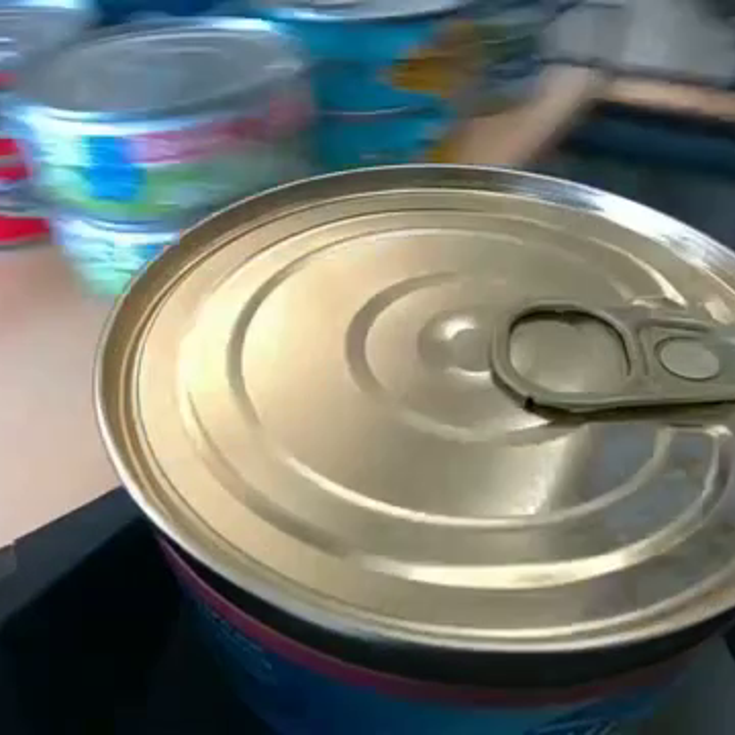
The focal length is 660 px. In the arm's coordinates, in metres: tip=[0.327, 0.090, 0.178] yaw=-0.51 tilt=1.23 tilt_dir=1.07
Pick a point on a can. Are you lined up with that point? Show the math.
Can: at (478, 417)
Going straight down, the gripper lands at: (442, 489)
Error right in the image ≈ 0.002 m
Error up in the image ≈ -0.017 m, after correcting for the viewing angle (in raw pixels, the point is above the landing spot)
Image right, in the arm's axes = (cos(yaw), sin(yaw)) = (cos(-0.51), sin(-0.51)) = (0.873, -0.488)
Image up, in the arm's axes = (-sin(yaw), cos(yaw)) = (0.488, 0.873)
Move = error right × image right + error up × image up = 0.002 × (0.873, -0.488) + (-0.017) × (0.488, 0.873) = (-0.007, -0.016) m
New position = tip + move = (0.327, 0.090) + (-0.007, -0.016) = (0.320, 0.074) m
Length of the move = √((-0.007)² + (-0.016)²) = 0.017 m
Lined up (within 0.02 m)? 0.017 < 0.02, so yes
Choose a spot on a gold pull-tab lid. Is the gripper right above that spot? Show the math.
Gold pull-tab lid: at (695, 364)
Going straight down, the gripper lands at: (442, 489)
Error right in the image ≈ 0.028 m
Error up in the image ≈ -0.011 m, after correcting for the viewing angle (in raw pixels, the point is above the landing spot)
Image right, in the arm's axes = (cos(yaw), sin(yaw)) = (cos(-0.51), sin(-0.51)) = (0.873, -0.488)
Image up, in the arm's axes = (-sin(yaw), cos(yaw)) = (0.488, 0.873)
Move = error right × image right + error up × image up = 0.028 × (0.873, -0.488) + (-0.011) × (0.488, 0.873) = (0.019, -0.023) m
New position = tip + move = (0.327, 0.090) + (0.019, -0.023) = (0.346, 0.067) m
Length of the move = √(0.019² + (-0.023)²) = 0.030 m
Lined up (within 0.02 m)? 0.030 ≥ 0.02, so no
